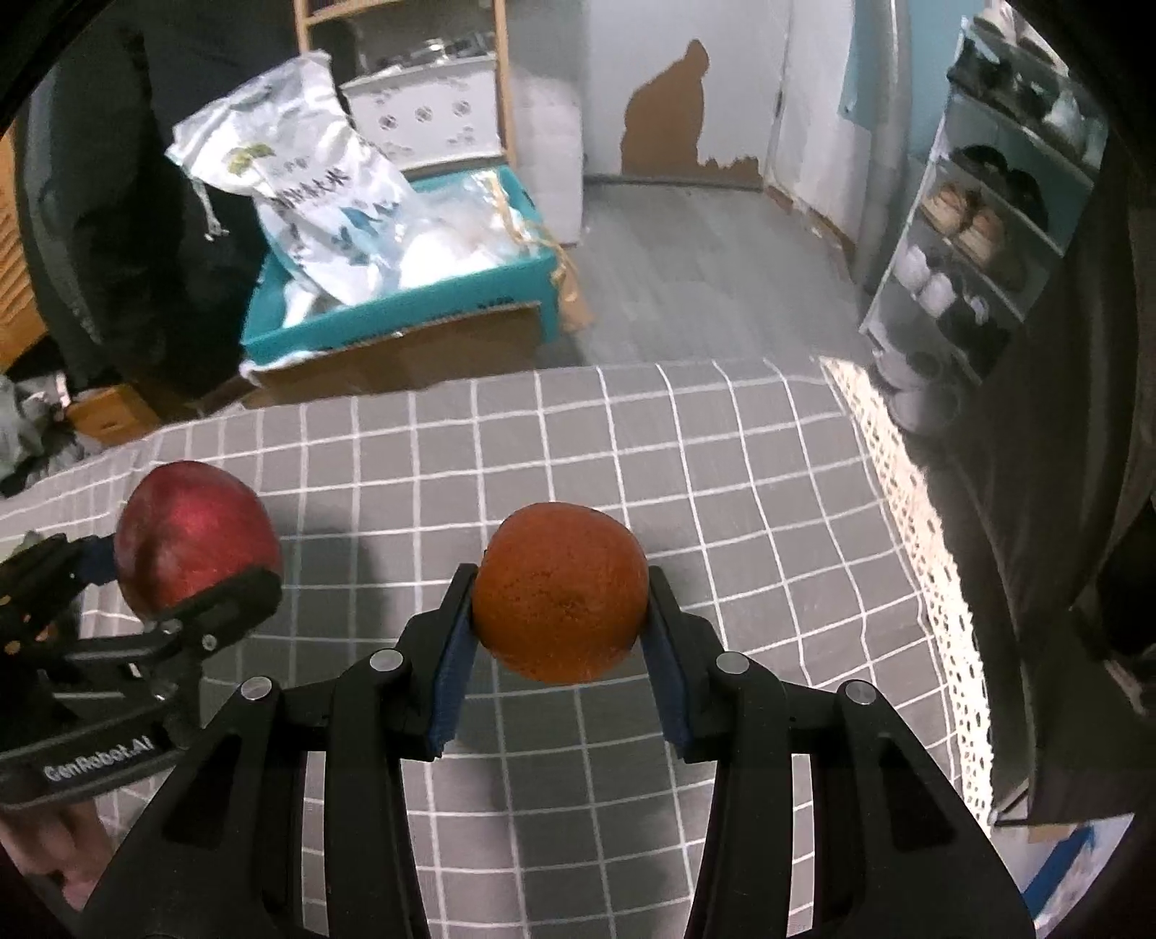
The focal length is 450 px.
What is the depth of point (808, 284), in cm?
100.5
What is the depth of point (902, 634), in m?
0.182
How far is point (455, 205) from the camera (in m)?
0.393
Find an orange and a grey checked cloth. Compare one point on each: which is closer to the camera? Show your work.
Orange: pixel (563, 592), depth ≈ 8.9 cm
Grey checked cloth: pixel (759, 506), depth ≈ 24.5 cm
Compare the depths: 8.9 < 24.5
Closer to the camera: orange
